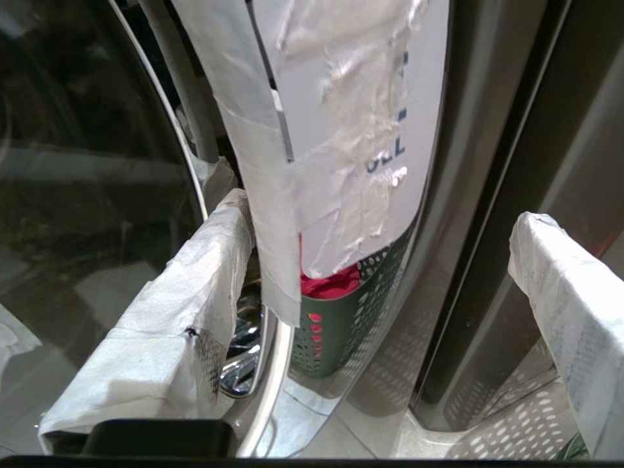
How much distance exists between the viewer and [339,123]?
0.314ft

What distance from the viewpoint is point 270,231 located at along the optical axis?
10.1 cm

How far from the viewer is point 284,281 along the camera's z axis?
11.1cm

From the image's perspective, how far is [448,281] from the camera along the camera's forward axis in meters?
0.278

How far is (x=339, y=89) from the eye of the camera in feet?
0.300

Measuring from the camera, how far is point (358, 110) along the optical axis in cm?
9.7

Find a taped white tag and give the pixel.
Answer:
(347, 130)

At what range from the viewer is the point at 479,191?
0.722 ft

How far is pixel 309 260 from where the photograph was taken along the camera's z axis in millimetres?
108
